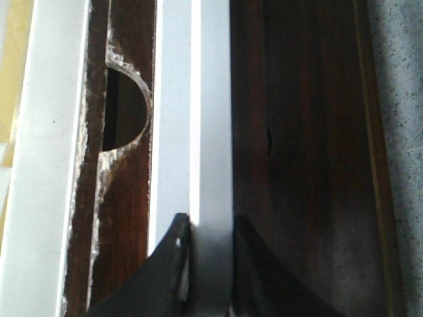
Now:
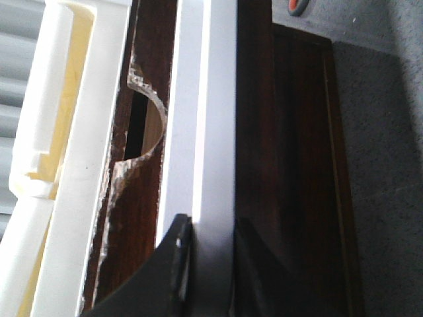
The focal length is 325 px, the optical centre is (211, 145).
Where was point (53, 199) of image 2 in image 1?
[9, 166]
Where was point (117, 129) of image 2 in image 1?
[93, 66]
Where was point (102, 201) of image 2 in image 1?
[79, 167]
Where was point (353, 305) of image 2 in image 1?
[390, 275]
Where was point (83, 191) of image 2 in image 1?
[52, 154]
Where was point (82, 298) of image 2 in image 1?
[62, 297]
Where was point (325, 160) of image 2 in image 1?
[357, 105]
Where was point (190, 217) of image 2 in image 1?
moved
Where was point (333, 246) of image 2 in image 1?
[367, 209]
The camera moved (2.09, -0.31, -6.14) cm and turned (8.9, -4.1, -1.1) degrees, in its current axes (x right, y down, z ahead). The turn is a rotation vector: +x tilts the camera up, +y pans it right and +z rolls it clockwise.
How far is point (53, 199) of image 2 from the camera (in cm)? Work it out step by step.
Same point in image 1: (9, 166)
Lens distortion: small
With the camera's turn undone = (9, 166) rotated by (-8.9, 4.1, 1.1) degrees = (35, 212)
Parallax in x = 35 - 53 = -18 px
Pixels from centre = 35 - 211 = -176 px
Depth = (focal length * move right - pixels from centre * move ahead) / parallax = (325 * 2.09 - (-176) * (-6.14)) / (-18) = (679.25 - 1080.64) / (-18) = -401.39 / (-18) = 22.3 cm
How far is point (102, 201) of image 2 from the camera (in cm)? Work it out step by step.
Same point in image 1: (79, 167)
Lens distortion: small
With the camera's turn undone = (79, 167) rotated by (-8.9, 4.1, 1.1) degrees = (102, 215)
Parallax in y = 215 - 201 = 14 px
Pixels from centre = 215 - 145 = 70 px
Depth = (focal length * move down - pixels from centre * move ahead) / parallax = (325 * (-0.31) - 70 * (-6.14)) / 14 = (-100.75 - (-429.8)) / 14 = 329.05 / 14 = 23.5 cm
